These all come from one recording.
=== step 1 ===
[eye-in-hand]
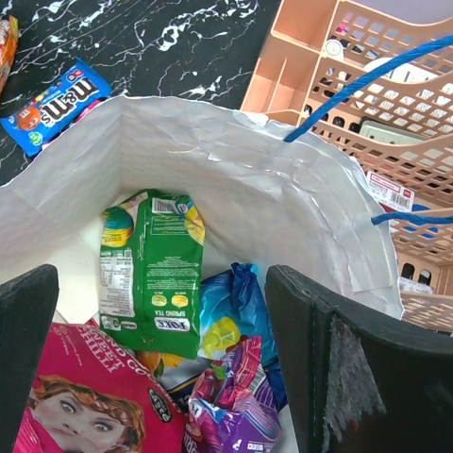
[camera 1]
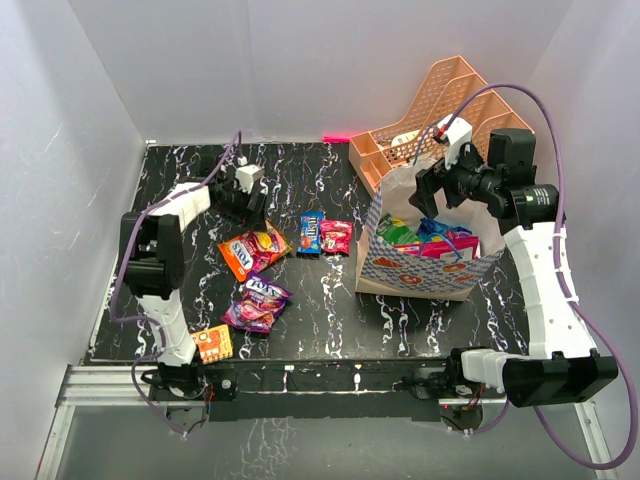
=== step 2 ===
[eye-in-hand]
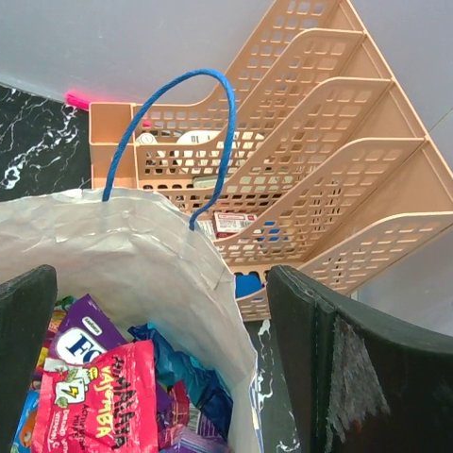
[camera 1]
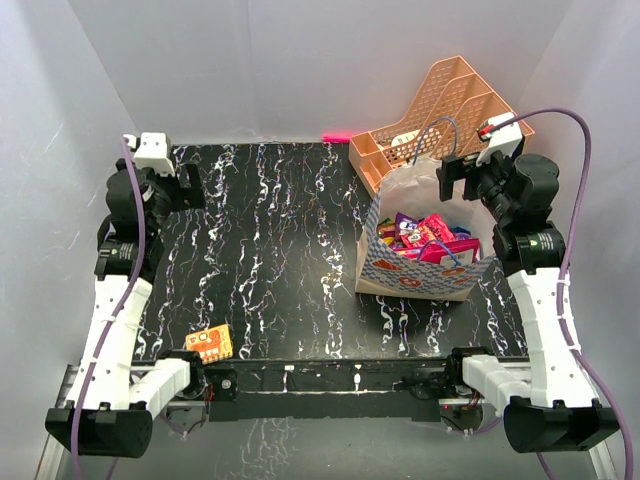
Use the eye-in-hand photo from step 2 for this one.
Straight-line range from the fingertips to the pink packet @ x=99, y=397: 21 cm.
